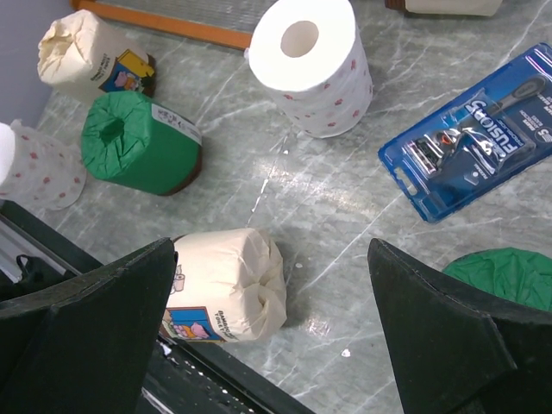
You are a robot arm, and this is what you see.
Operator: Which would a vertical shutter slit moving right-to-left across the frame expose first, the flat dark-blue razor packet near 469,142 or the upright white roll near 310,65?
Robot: the flat dark-blue razor packet
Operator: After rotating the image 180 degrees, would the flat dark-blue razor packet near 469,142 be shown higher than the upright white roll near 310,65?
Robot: yes
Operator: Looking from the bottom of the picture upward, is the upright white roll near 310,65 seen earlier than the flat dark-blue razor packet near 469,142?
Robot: no
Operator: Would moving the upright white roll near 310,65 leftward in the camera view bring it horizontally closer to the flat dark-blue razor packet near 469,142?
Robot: no
